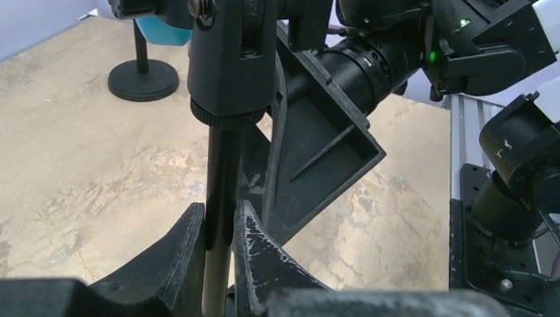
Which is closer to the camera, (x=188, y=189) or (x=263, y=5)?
(x=263, y=5)

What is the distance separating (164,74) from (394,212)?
39.4 centimetres

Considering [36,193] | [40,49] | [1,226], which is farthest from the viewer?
[40,49]

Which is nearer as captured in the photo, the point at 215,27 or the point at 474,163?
the point at 215,27

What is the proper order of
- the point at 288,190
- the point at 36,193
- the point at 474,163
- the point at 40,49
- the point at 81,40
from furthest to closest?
the point at 81,40, the point at 40,49, the point at 474,163, the point at 36,193, the point at 288,190

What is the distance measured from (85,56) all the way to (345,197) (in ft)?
1.632

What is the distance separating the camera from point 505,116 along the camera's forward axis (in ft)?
1.309

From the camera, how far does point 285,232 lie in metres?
0.208

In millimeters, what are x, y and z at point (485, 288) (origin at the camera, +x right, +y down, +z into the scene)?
(196, 124, 402)

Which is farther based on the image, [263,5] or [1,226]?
[1,226]

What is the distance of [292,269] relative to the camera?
0.087 meters

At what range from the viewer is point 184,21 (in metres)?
0.101

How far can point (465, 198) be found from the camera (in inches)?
19.51

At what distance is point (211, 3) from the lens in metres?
0.087

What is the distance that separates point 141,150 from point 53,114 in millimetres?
148

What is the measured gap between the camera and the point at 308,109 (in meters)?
0.236

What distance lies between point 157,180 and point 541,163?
1.260 ft

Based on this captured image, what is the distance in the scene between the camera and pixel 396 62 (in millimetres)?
293

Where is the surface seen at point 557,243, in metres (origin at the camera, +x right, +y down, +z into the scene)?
(0.273, 0.084, 0.419)

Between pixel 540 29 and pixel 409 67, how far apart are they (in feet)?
0.278

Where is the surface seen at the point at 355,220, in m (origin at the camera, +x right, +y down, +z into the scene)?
(0.083, 0.070, 0.455)

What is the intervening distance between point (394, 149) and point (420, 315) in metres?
0.553

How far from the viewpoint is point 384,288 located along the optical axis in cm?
39.6
